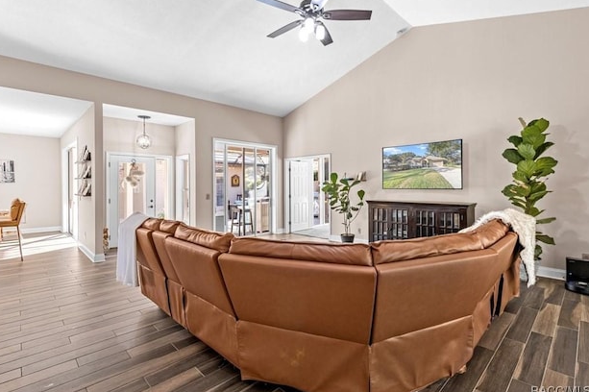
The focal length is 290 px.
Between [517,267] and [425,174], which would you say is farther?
[425,174]

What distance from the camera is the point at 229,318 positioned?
1.92 metres

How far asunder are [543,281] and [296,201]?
547cm

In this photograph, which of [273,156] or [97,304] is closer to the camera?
[97,304]

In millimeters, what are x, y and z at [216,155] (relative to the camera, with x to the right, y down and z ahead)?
(-1796, -940, 6623)

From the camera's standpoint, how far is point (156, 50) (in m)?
4.46

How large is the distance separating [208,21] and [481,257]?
4351mm

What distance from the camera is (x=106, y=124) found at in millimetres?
5932

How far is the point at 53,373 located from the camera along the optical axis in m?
1.98

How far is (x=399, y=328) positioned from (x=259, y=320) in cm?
82

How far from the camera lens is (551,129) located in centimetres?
405

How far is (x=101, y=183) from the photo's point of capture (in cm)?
487

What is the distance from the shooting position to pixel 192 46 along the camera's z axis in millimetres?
4516

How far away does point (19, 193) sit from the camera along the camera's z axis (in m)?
7.57

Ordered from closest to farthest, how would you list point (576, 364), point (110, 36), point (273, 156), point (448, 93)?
point (576, 364) < point (110, 36) < point (448, 93) < point (273, 156)

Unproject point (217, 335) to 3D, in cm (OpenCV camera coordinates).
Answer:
(-55, 100, 204)

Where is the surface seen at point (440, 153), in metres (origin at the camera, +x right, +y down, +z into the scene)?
(2.60, -0.76, 5.09)

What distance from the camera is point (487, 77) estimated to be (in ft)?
15.0

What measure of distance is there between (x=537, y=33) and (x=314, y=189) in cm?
662

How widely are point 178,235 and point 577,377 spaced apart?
9.79ft

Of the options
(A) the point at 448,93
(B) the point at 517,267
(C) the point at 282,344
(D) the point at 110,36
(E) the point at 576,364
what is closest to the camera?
(C) the point at 282,344

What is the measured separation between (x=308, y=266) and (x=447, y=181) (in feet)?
14.4

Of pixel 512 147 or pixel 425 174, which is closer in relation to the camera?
pixel 512 147
